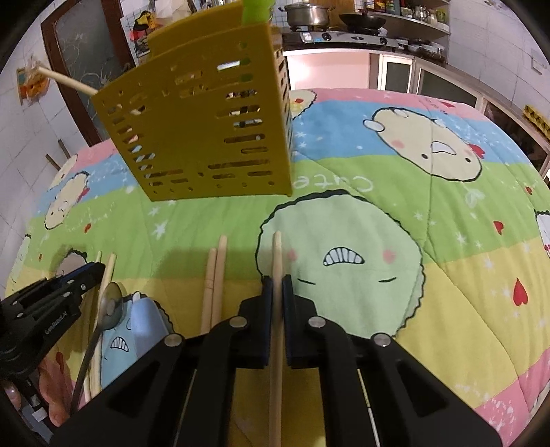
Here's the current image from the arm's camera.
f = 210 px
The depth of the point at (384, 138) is 7.7 inches.
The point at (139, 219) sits 7.1 inches from the camera.
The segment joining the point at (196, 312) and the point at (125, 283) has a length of 3.1 inches.
